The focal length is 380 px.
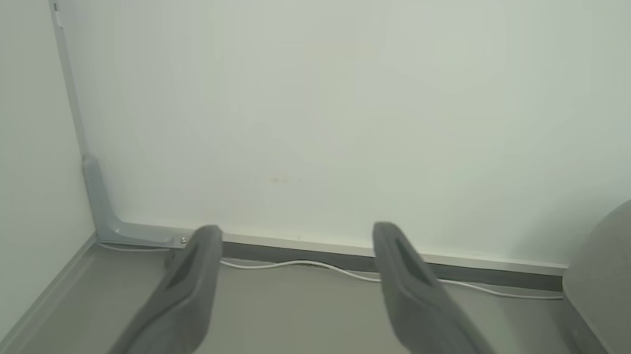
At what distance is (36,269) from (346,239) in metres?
0.622

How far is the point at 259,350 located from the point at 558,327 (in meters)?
0.648

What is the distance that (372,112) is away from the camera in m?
0.737

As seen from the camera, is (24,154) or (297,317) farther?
(297,317)

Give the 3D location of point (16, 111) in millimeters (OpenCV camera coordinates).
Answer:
(-459, -102, 568)

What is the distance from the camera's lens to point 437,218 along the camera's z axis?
847 millimetres

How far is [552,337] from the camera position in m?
0.776

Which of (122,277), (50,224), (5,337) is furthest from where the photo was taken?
(122,277)

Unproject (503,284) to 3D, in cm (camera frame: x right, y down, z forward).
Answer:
(46.2, 26.4, 91.2)

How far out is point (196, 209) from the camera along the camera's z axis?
2.825ft

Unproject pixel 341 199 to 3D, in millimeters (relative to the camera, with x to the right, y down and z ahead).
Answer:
(60, 51, 833)

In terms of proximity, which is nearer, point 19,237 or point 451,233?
point 19,237

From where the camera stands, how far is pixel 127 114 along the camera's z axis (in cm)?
75.1

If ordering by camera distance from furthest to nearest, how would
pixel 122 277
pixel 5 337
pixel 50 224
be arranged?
pixel 122 277
pixel 50 224
pixel 5 337

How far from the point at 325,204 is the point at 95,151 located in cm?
50.6

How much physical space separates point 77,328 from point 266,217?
1.429 feet

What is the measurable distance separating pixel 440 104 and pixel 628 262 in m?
0.405

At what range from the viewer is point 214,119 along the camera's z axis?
2.475 feet

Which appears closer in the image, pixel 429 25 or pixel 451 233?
pixel 429 25

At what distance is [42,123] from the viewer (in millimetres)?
630

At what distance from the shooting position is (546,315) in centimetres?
83.5

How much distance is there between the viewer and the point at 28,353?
62.1cm

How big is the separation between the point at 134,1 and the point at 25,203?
15.28 inches
